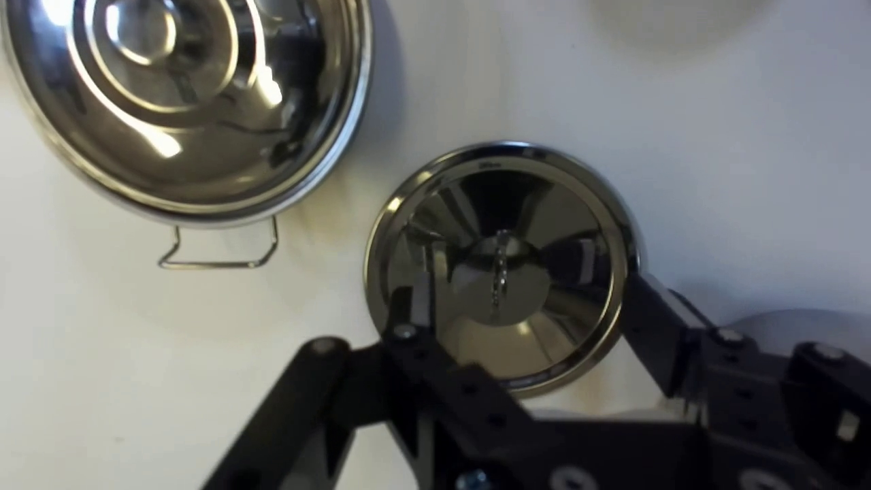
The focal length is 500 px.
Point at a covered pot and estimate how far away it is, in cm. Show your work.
Position in the image: (191, 103)
Edges: (43, 134), (353, 134)
Size in the image = 353 - 43 = 310 px
True size: about 8.4 cm
Depth = focal length * true size / size in the image = 500 * 8.4 / 310 = 13.5 cm
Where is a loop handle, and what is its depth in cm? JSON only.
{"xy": [500, 271], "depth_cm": 17.8}
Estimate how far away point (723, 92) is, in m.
0.161
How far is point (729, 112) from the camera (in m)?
0.163
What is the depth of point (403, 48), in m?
0.162
